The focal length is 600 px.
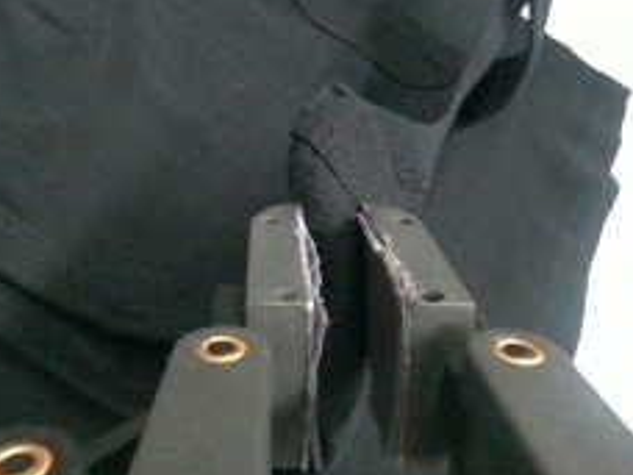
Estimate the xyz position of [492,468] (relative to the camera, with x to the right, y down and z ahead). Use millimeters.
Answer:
(18, 23, 63)

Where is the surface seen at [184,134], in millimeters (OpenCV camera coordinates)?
(-42, -33, 190)

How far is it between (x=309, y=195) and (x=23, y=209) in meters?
0.09

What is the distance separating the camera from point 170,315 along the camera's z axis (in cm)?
16.1

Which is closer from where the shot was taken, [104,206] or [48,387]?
[48,387]

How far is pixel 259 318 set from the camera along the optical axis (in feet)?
0.25

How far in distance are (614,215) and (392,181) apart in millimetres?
182

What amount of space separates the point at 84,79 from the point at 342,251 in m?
0.12

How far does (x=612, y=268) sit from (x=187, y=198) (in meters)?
0.18

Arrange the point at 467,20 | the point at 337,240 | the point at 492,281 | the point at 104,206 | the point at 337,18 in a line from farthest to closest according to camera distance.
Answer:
the point at 467,20, the point at 337,18, the point at 492,281, the point at 104,206, the point at 337,240

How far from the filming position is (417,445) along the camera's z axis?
0.08m

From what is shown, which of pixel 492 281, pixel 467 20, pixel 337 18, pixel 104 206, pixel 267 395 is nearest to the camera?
pixel 267 395

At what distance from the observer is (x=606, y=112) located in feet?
1.02

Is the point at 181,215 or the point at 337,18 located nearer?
the point at 181,215

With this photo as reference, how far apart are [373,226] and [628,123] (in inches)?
10.82

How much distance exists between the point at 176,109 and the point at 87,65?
3.1 centimetres

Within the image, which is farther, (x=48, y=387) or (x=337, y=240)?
(x=48, y=387)

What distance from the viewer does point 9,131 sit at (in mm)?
164

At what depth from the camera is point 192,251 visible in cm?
17.2

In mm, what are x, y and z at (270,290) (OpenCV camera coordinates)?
(-6, 7, 79)

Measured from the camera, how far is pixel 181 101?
196 millimetres

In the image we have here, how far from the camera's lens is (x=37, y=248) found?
153 millimetres

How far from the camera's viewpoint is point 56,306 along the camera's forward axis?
0.15 metres
